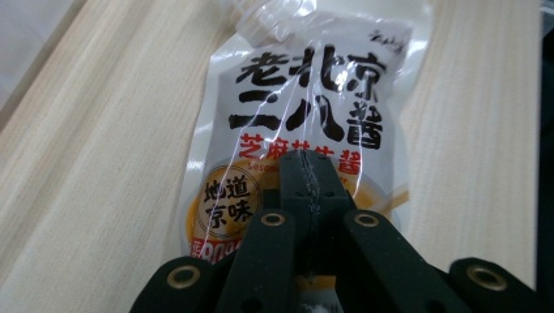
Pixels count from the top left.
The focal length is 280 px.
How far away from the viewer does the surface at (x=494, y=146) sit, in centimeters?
It's roughly 12.9 cm from the lens.
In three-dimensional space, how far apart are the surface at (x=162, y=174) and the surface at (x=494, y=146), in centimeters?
14.7 cm or so.
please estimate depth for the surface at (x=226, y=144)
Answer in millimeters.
Its depth is about 102 mm.
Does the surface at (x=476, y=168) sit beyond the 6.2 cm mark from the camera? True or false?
true
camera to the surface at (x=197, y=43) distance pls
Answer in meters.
I'd say 0.134 m.
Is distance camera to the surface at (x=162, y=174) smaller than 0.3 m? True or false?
true
